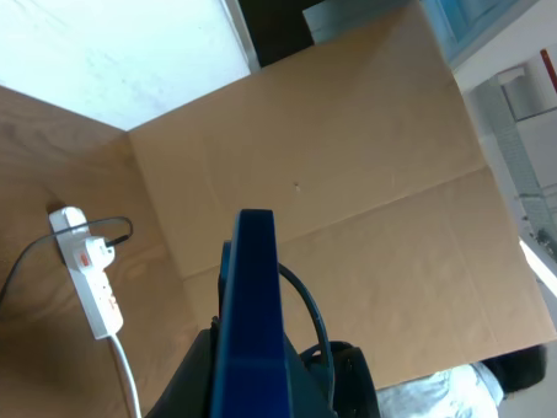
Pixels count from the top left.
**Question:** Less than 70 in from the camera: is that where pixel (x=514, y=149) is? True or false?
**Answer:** False.

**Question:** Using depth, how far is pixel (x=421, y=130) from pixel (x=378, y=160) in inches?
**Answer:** 4.4 in.

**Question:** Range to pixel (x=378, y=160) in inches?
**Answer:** 36.7 in.

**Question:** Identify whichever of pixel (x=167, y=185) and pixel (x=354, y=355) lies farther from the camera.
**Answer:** Pixel (x=167, y=185).

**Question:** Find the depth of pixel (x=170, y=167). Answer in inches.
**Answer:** 39.2 in.

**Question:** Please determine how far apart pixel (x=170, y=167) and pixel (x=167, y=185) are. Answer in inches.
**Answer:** 1.7 in.

